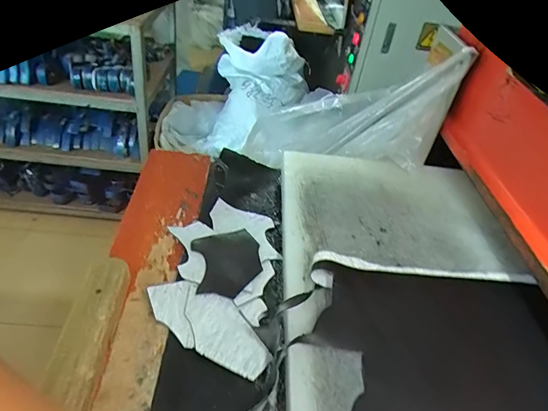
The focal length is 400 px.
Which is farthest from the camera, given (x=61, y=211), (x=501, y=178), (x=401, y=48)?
(x=61, y=211)

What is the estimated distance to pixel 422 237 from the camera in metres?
0.609

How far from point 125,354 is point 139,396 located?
0.051m

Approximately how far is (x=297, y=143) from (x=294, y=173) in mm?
377

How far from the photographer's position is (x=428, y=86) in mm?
727

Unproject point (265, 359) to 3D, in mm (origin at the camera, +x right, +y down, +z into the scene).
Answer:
(-9, 179, 461)

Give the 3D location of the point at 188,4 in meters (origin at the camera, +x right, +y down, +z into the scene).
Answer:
(-0.510, -1.205, 2.377)

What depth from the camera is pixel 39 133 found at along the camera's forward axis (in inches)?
51.83

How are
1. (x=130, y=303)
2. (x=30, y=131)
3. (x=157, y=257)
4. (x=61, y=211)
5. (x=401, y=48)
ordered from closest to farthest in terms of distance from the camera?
(x=130, y=303)
(x=157, y=257)
(x=401, y=48)
(x=30, y=131)
(x=61, y=211)

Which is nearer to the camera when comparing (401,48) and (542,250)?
(542,250)

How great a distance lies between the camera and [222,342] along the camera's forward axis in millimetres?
471

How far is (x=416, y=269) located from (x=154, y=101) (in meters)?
1.289

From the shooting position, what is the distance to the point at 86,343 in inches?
15.38

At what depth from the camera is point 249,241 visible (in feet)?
2.007

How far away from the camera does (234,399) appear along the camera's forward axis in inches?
16.94

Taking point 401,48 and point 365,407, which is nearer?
point 365,407

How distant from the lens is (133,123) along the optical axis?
1.479m

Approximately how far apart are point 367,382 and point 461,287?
20.3cm

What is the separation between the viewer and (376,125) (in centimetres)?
78.1

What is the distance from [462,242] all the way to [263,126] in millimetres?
577

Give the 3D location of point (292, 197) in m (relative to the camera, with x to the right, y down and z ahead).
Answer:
(0.031, -0.012, 0.655)

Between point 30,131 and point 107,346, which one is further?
point 30,131

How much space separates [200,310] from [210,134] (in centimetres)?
121.9
